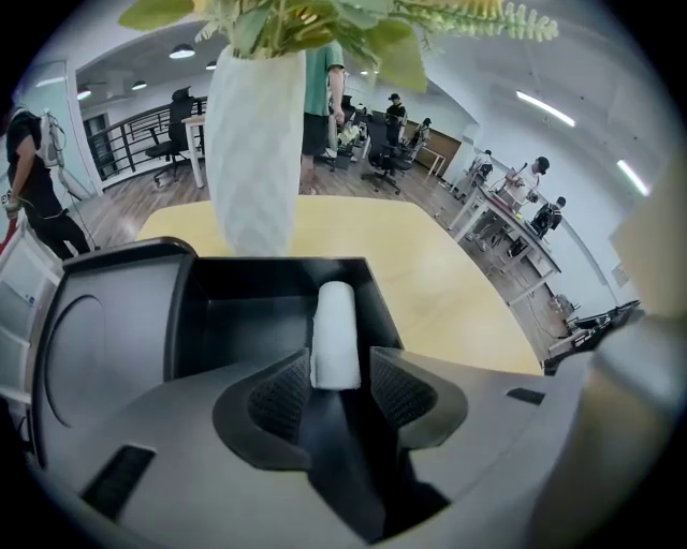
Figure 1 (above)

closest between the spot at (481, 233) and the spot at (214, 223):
the spot at (214, 223)
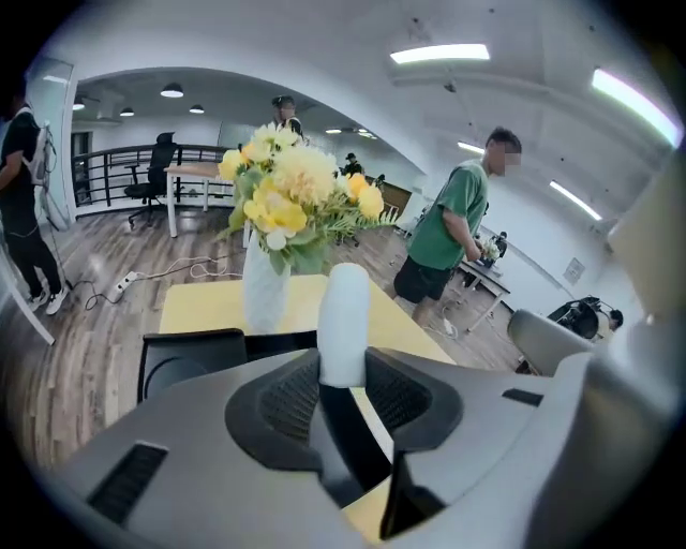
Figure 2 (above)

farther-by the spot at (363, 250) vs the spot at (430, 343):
2.37m
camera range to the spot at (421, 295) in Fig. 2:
0.95m
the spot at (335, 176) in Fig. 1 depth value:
2.14m
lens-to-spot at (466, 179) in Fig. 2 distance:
0.57m
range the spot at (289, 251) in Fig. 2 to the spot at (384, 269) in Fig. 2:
2.38m
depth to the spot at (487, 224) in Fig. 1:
1.94m
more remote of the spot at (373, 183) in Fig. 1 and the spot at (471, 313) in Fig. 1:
the spot at (373, 183) in Fig. 1
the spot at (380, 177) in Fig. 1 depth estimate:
2.46m
